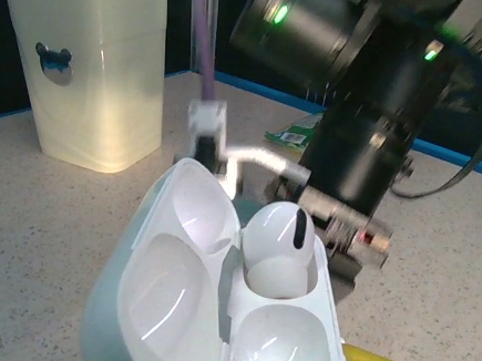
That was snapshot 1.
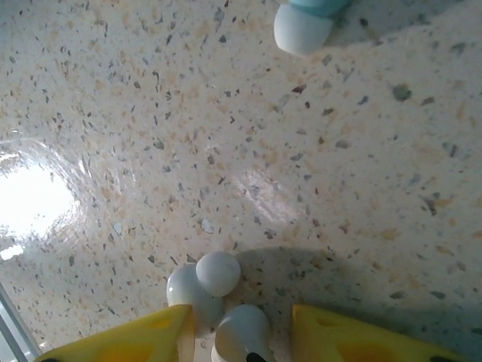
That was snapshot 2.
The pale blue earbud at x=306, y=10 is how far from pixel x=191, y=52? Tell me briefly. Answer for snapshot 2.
About 3.9 centimeters apart.

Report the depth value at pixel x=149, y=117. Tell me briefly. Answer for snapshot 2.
The camera is 11.1 centimeters from pixel x=149, y=117.

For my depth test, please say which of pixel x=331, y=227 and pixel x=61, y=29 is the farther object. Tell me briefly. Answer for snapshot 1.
The more distant is pixel x=61, y=29.

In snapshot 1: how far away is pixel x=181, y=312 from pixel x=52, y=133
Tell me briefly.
It comes to 50.7 centimeters.

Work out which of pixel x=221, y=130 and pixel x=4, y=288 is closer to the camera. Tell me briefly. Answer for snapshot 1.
Pixel x=221, y=130, it seems.

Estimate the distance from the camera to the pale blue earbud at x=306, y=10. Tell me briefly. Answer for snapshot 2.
It's about 7.2 centimeters away.

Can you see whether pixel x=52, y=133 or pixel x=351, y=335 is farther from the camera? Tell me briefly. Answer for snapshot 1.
Farther: pixel x=52, y=133

